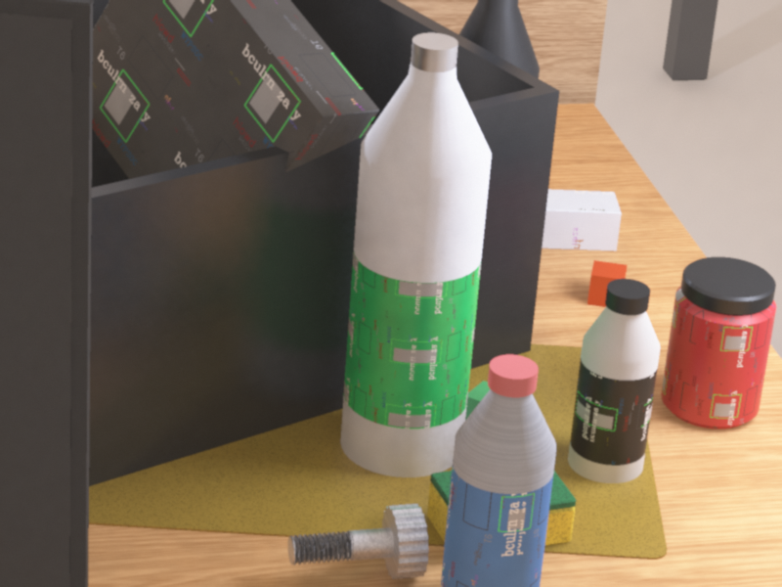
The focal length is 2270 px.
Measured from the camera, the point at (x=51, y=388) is 1.2 meters away.
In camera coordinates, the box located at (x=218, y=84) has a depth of 1.6 meters.
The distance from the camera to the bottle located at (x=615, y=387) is 1.6 meters.
